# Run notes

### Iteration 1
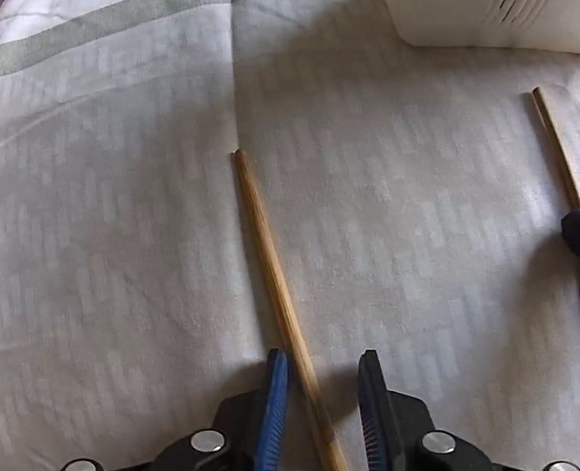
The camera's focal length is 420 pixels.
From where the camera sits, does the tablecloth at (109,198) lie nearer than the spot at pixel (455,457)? No

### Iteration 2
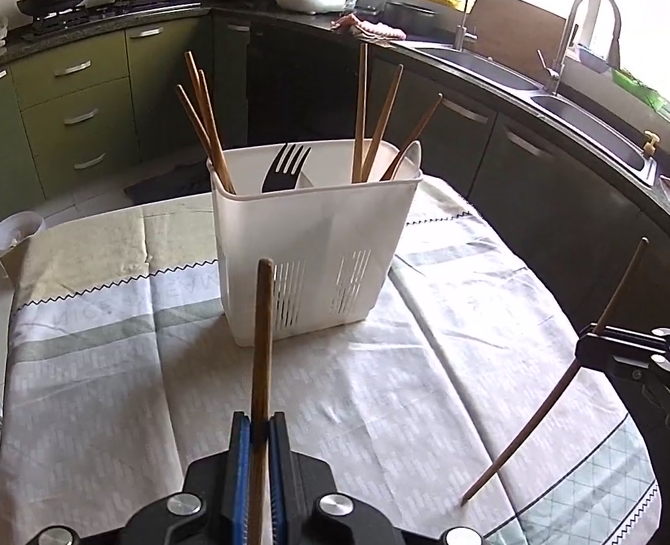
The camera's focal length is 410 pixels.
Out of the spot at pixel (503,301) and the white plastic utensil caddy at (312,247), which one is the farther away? The spot at pixel (503,301)
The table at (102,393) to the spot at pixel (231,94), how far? 165.7 cm

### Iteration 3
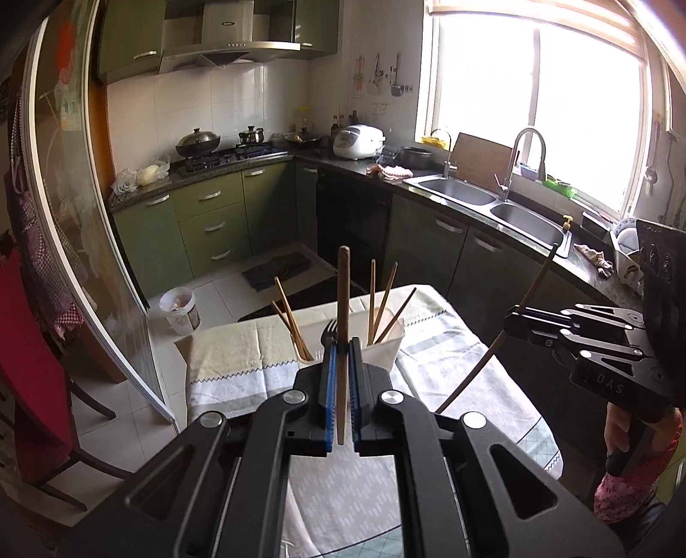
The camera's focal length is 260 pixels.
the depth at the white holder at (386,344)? 32.8 cm
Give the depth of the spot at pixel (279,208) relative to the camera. 183.7 cm
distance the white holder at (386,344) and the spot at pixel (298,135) 180.0 cm

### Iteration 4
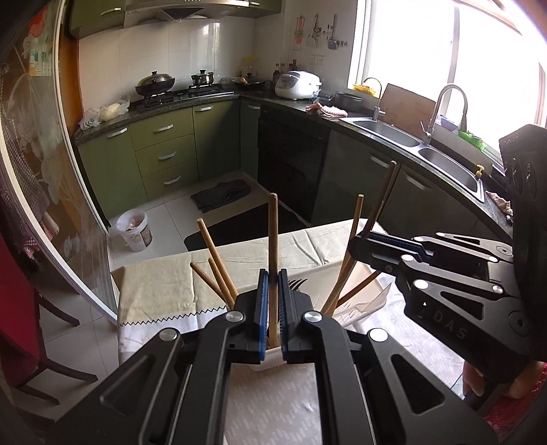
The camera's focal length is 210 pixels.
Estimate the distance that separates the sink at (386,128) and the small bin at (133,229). 168.3 cm
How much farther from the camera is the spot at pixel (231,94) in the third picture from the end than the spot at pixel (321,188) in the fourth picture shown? 47.0 cm
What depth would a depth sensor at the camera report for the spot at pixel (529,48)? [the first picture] 15.0 cm
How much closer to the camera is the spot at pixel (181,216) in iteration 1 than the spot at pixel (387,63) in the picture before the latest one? 121.0 cm
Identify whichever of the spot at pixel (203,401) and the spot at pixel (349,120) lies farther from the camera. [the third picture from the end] The spot at pixel (349,120)
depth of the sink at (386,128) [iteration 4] 104.2 cm
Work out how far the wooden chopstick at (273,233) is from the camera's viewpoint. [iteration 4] 12.7 cm
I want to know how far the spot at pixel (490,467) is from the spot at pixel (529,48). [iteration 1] 17.1 cm
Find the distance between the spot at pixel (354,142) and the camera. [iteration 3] 142.5 cm
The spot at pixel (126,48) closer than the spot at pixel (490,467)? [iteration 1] No
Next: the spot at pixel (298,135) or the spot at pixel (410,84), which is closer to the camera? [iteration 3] The spot at pixel (410,84)
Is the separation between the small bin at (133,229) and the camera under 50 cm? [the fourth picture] No
